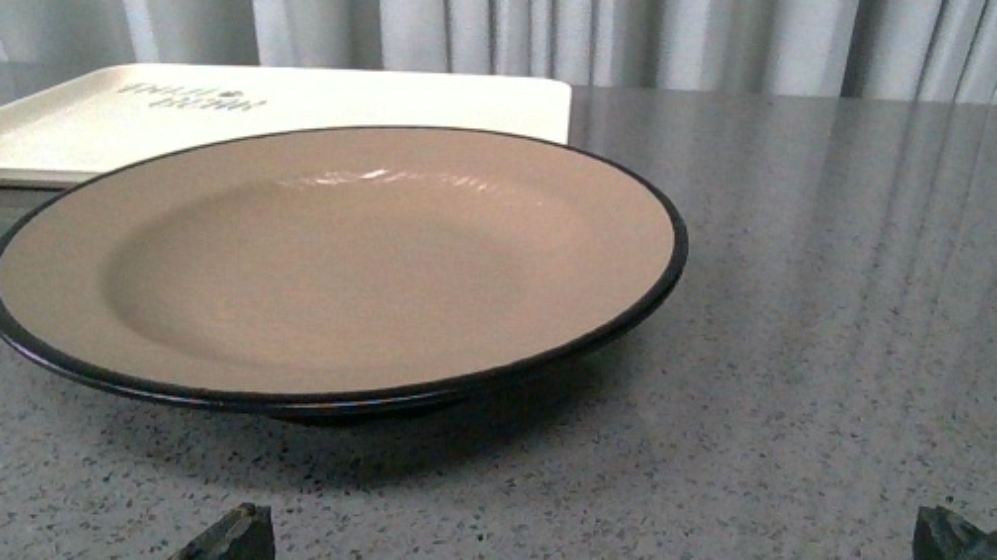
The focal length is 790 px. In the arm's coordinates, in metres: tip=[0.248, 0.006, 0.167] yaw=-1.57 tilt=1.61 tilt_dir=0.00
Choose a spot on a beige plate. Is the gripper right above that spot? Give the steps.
Beige plate: pixel (339, 272)
Where the gripper would land: below the picture
Error right in the picture: about -0.075 m
Error up in the picture: about 0.201 m
Picture right, in the arm's axes = (cos(yaw), sin(yaw)) = (cos(-1.57), sin(-1.57)) = (0.001, -1.000)
Picture up, in the arm's axes = (-sin(yaw), cos(yaw)) = (1.000, 0.001)
Move = error right * picture right + error up * picture up = -0.075 * (0.001, -1.000) + 0.201 * (1.000, 0.001) = (0.201, 0.075) m
Goal = tip + move = (0.248, 0.006) + (0.201, 0.075) = (0.449, 0.081) m
Distance to move = sqrt(0.201^2 + 0.075^2) = 0.215 m
Lined up (within 0.02 m)? 0.215 >= 0.02, so no
